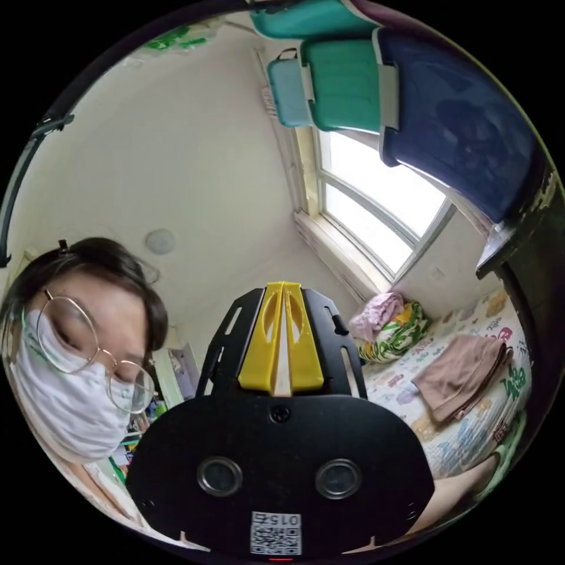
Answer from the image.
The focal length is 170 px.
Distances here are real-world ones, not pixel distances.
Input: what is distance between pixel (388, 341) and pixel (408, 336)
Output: Straight line: 35.8 cm.
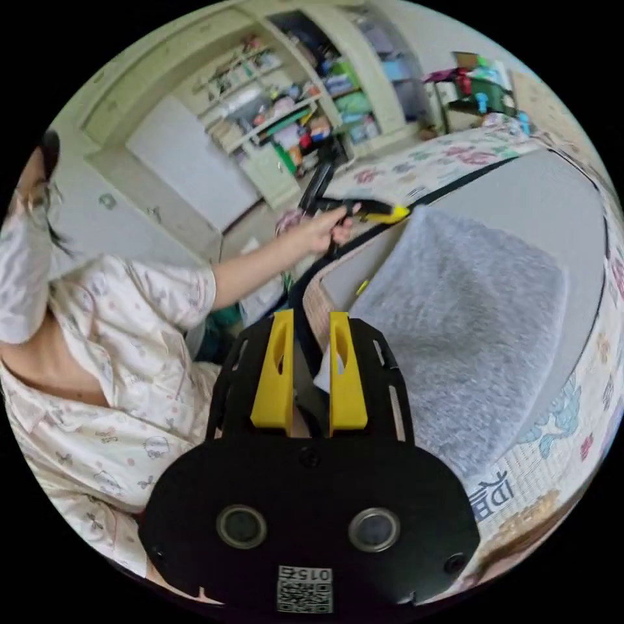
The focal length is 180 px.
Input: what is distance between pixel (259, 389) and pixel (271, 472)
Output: Straight line: 3.6 cm.
